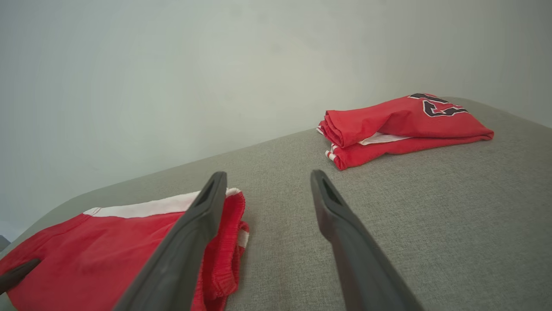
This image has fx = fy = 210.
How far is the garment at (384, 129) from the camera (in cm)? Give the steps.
True size: about 18.5 cm
Edges: (330, 141), (469, 112)
Apparent size = sqrt((469 - 330)^2 + (141 - 112)^2) = 142 px
Distance = focal length * true size / apparent size = 210 * 18.5 / 142 = 27.4 cm
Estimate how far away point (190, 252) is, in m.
0.07
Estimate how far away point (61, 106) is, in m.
0.56
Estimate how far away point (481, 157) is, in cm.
22.7
